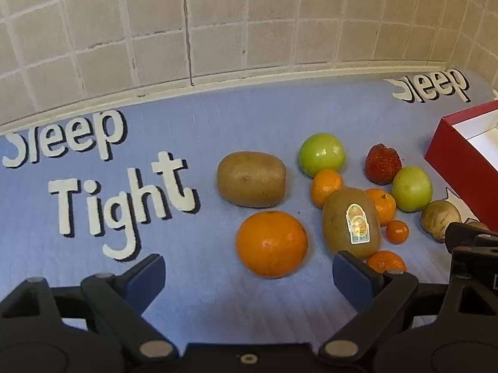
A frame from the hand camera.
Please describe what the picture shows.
A dark gripper is positioned over a blue fabric surface printed with pale lettering, on which assorted fruits lie near a red box, with a tiled wall behind.
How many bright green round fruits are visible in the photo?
Two green fruits.
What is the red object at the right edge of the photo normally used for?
It is a box, normally used for holding or storing items.
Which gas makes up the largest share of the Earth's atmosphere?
Nitrogen.
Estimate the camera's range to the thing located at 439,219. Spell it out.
twenty-seven centimetres
